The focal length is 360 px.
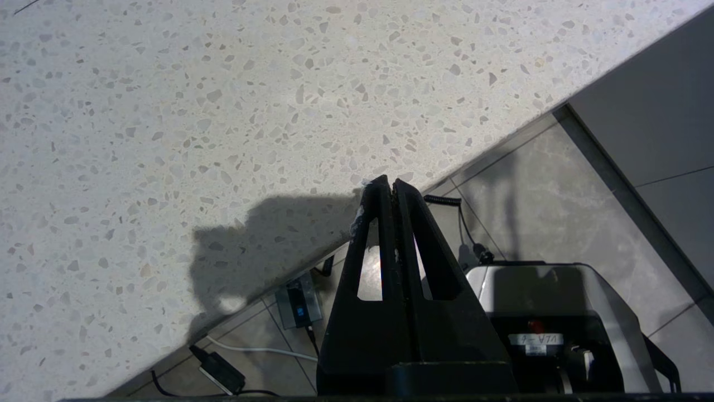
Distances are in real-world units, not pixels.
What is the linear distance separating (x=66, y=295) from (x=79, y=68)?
0.290ft

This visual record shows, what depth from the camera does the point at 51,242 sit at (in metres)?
0.132

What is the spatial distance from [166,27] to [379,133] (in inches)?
3.83

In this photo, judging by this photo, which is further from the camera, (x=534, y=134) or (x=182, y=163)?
(x=534, y=134)

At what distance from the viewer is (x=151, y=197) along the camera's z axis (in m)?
0.135

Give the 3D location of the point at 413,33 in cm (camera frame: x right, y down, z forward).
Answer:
(2.2, -7.1, 14.8)

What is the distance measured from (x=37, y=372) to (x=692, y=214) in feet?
3.580

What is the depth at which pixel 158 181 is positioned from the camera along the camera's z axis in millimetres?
136

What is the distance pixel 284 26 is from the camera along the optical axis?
146mm

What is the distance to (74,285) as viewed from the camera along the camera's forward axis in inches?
5.14

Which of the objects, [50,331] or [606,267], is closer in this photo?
[50,331]

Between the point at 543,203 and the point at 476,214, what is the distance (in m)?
0.192

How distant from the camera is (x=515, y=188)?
3.326ft

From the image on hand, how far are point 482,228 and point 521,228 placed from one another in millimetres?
110

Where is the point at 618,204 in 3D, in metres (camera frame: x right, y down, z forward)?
(0.722, 0.000, 1.004)

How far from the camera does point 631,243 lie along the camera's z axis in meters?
0.989

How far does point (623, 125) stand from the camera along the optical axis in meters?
0.839

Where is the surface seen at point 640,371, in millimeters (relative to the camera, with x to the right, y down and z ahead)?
(547, 329, 700)

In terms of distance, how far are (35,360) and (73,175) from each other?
2.69 inches

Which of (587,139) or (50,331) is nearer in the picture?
(50,331)

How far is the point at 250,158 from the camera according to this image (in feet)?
0.455
